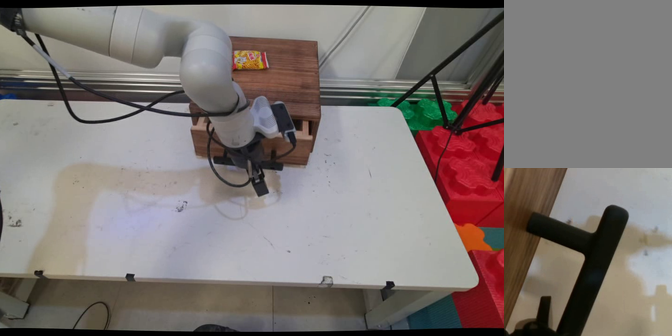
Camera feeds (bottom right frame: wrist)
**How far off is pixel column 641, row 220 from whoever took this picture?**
9.4 inches.

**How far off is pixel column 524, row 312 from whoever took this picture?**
9.6 inches.

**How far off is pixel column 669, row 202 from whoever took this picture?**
9.4 inches.

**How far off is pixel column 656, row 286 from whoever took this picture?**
9.4 inches.

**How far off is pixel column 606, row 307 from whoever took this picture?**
9.5 inches.

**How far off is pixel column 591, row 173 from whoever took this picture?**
9.5 inches.

